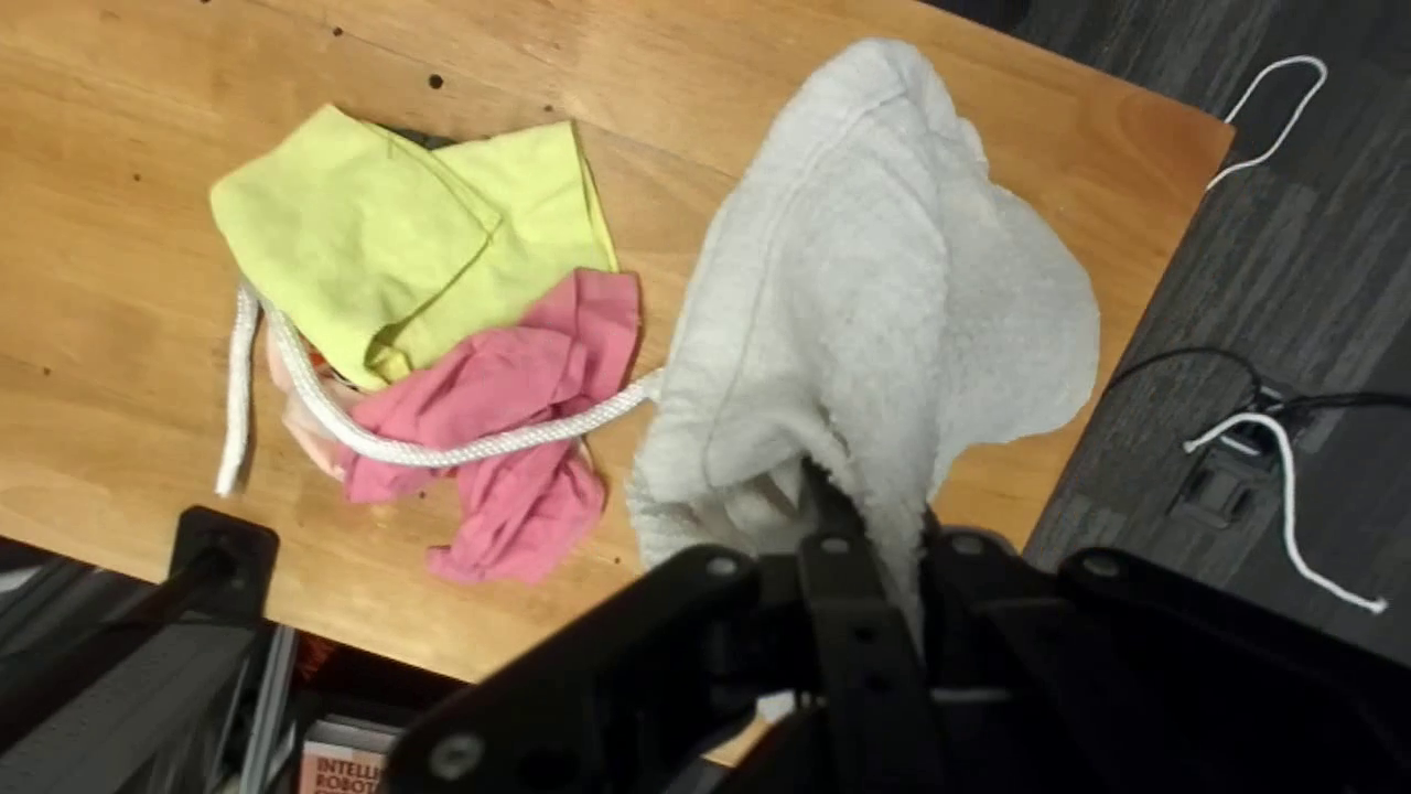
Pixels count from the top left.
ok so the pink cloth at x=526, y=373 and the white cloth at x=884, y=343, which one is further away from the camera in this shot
The more distant is the pink cloth.

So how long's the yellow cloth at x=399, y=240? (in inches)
around 8.7 in

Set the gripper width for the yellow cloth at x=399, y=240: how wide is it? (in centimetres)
The yellow cloth at x=399, y=240: about 15.1 cm.

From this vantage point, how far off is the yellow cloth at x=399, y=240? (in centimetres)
It's about 50.7 cm away.

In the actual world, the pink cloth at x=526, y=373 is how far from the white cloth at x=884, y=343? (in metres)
Roughly 0.377 m.

